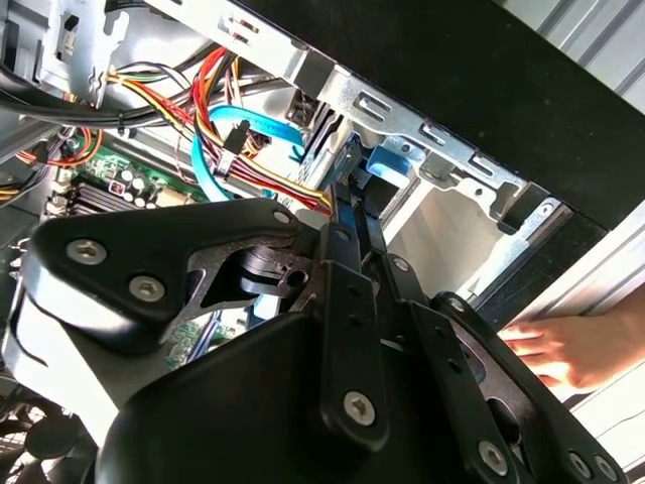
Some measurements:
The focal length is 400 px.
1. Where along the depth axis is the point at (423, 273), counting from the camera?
24.8 cm
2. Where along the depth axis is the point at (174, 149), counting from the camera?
30.5 cm
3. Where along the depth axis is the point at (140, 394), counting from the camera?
6.1 cm
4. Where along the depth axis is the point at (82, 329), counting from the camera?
6.8 cm
